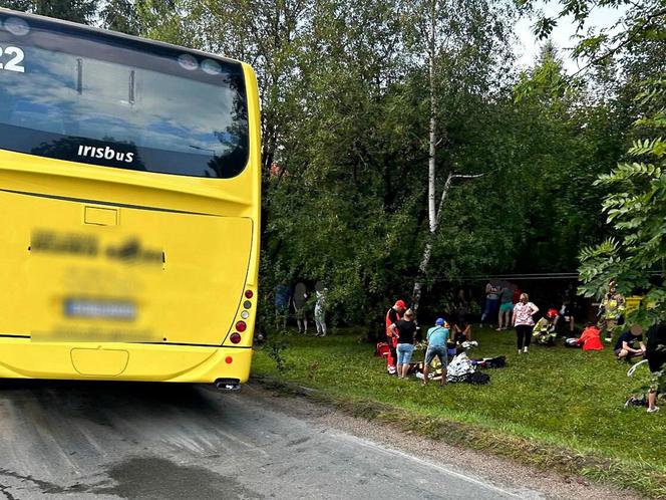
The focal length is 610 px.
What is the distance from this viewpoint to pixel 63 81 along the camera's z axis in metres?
6.41

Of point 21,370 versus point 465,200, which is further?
point 465,200

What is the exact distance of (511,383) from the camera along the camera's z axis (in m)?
11.8

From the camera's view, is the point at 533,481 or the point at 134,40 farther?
the point at 134,40

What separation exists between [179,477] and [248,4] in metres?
15.1

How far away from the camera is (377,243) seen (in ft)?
51.6

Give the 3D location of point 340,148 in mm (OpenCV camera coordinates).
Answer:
(201, -2719, 16422)

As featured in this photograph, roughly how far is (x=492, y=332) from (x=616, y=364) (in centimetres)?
676

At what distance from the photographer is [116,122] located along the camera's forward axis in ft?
21.5

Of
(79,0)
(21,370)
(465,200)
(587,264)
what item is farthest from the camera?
(79,0)

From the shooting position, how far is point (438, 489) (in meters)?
5.09

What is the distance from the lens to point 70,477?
5262mm

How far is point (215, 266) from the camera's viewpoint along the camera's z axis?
6898 millimetres

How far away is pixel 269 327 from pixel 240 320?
4.02m

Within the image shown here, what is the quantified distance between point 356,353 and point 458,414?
8888mm

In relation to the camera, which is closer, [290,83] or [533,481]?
[533,481]

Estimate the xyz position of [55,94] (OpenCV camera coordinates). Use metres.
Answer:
(-2.86, -1.60, 6.35)

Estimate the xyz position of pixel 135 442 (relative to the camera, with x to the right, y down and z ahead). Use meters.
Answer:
(-2.05, 2.00, 6.39)

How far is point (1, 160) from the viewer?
19.5 ft

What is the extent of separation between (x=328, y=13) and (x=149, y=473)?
47.1ft

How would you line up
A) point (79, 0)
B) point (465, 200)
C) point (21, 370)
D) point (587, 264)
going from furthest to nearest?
point (79, 0)
point (465, 200)
point (21, 370)
point (587, 264)

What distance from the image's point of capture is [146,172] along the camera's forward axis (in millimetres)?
6570

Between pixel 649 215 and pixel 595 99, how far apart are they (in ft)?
82.1
